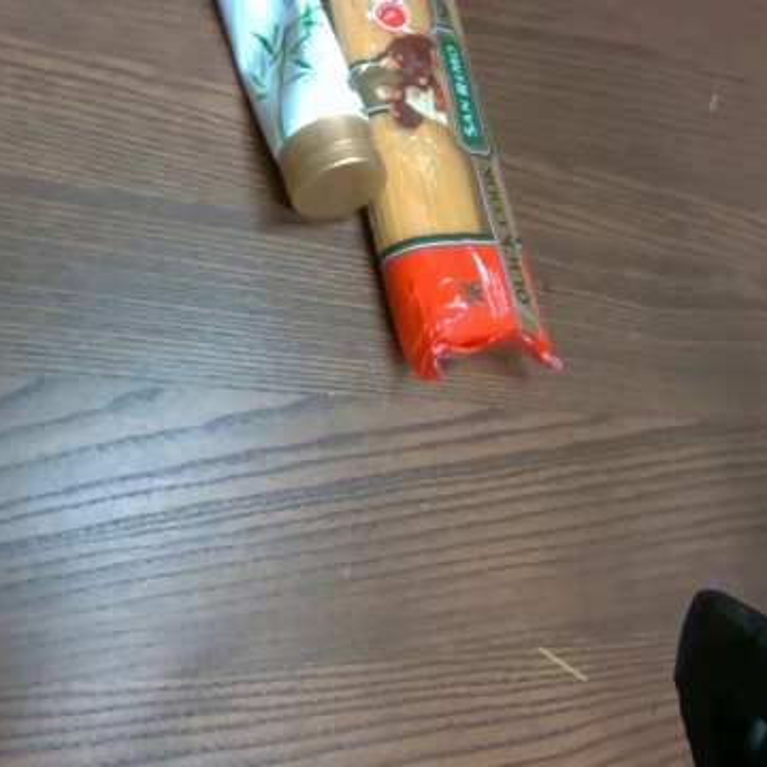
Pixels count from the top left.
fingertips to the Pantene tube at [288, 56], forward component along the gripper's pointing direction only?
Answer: Around 298 millimetres
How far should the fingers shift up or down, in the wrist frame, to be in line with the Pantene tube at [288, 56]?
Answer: Up 68 millimetres
